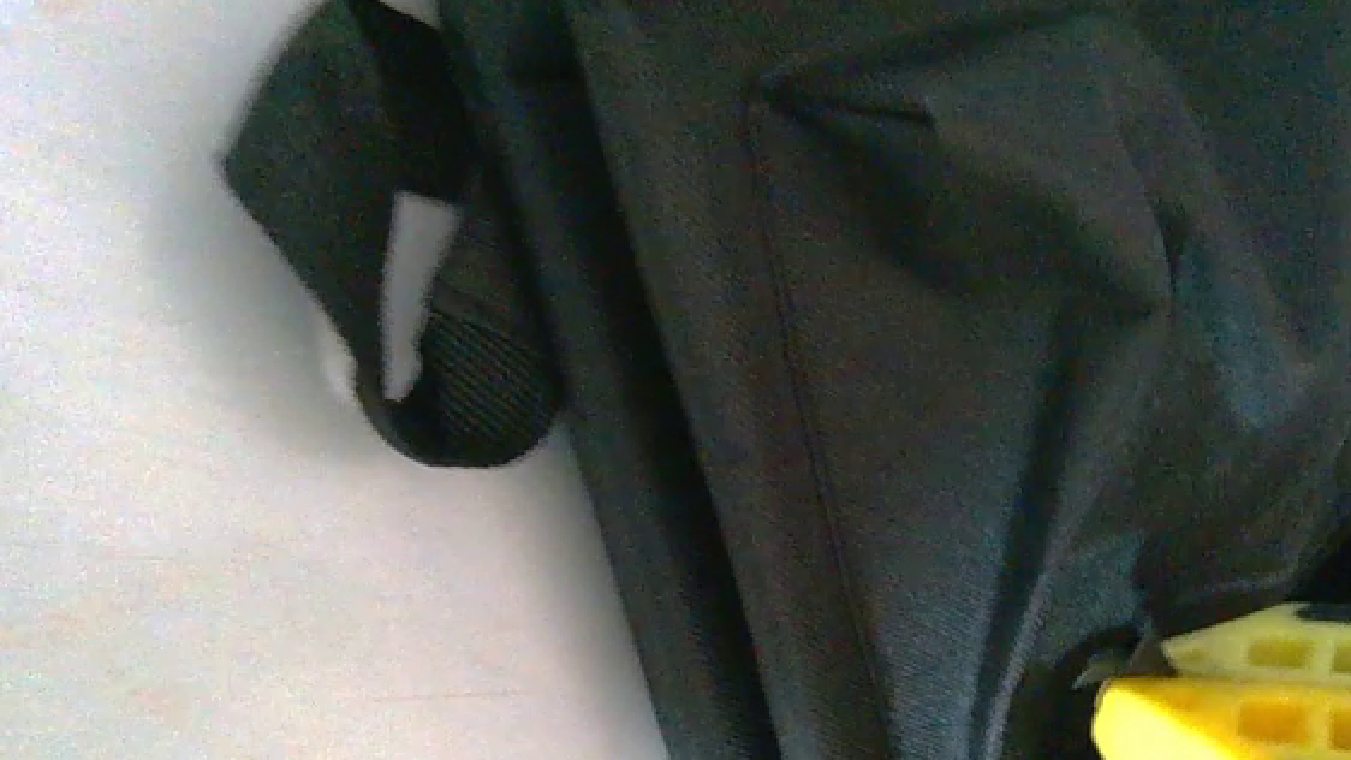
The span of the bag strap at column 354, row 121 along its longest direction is 62 mm.
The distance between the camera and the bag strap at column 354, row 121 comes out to 124 mm.
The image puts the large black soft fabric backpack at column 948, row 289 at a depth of 162 mm.
